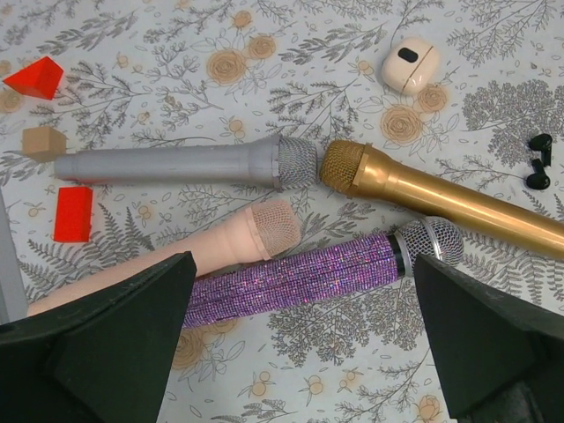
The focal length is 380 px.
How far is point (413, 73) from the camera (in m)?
0.343
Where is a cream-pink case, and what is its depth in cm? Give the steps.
Location: (411, 63)
Edges: (395, 89), (426, 41)
Span in pixels = sqrt((426 - 395)^2 + (89 - 41)^2) = 57 px
True span: about 5.3 cm
Depth = focal length * true span / span in pixels = 380 * 5.3 / 57 = 35.3 cm
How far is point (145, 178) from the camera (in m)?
0.333
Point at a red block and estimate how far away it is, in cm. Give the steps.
Location: (76, 196)
Edges: (71, 241), (75, 187)
Span in pixels = sqrt((75 - 71)^2 + (241 - 187)^2) = 54 px
True span: about 5.0 cm
Depth = focal length * true span / span in pixels = 380 * 5.0 / 54 = 35.2 cm
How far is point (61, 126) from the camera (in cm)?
37.2
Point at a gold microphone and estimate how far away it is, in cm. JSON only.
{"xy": [361, 172], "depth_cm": 30.2}
